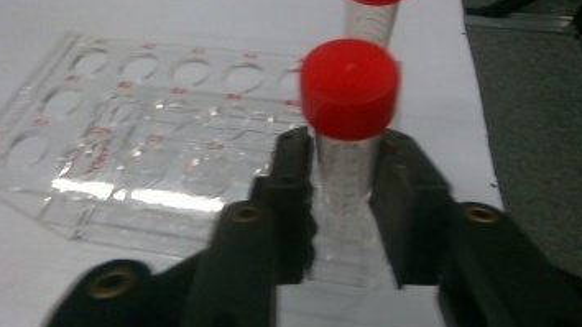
Side to side, the width of the red cap near (349, 73) is about 17 mm.
In this image, the depth of the red cap near (349, 73) is roughly 64 mm.
